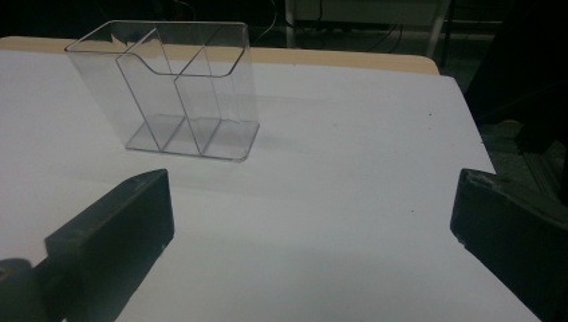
Say the depth of the holder @ (174, 94).
1: 436 millimeters
2: 226 millimeters
2
In this picture, how far from the camera is the surface at (343, 20)?
1: 829 millimeters
2: 1433 millimeters
2
From where the camera sits, does the surface at (60, 165) lie nearer than the surface at (355, 269)?
1: No
2: Yes
1
Which is the more distant of the surface at (39, 78) and the surface at (172, 59)?
1: the surface at (172, 59)
2: the surface at (39, 78)
2
